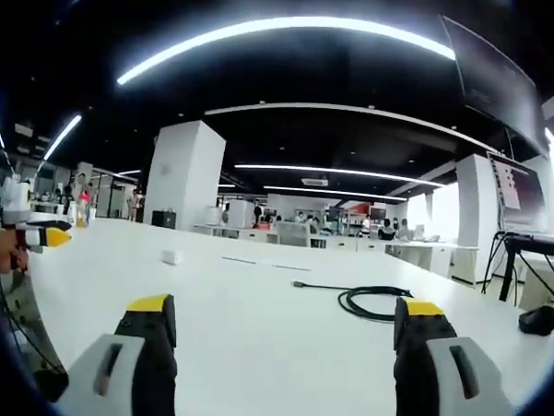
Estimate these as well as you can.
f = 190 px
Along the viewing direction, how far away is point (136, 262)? 388 mm.
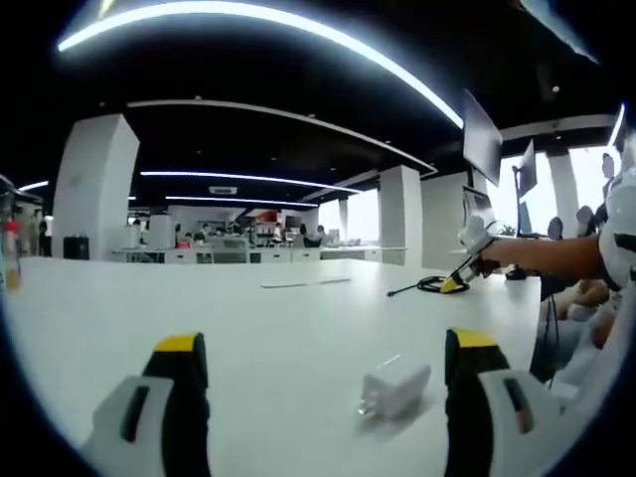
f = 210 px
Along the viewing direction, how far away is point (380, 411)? 106 mm.
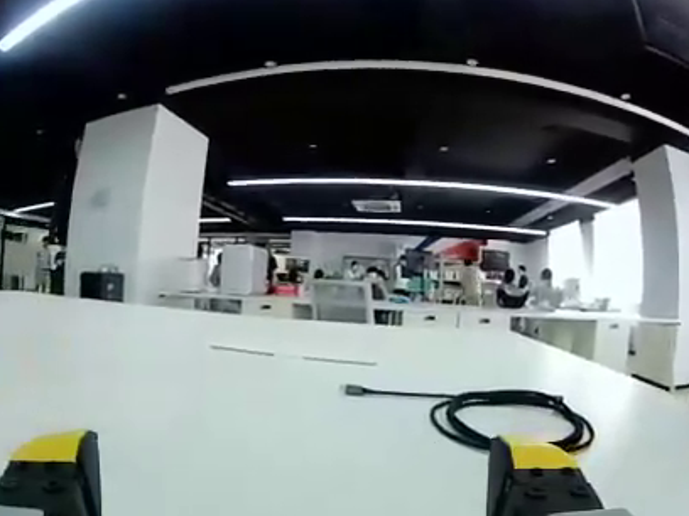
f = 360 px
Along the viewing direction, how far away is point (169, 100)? 3037 mm.
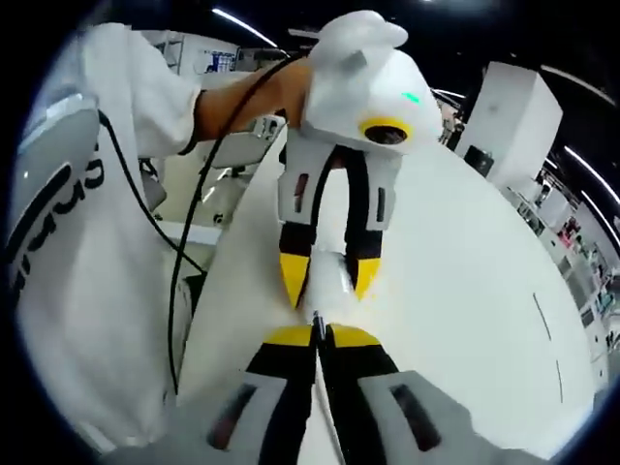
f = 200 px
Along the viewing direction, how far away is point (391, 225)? 271 mm.
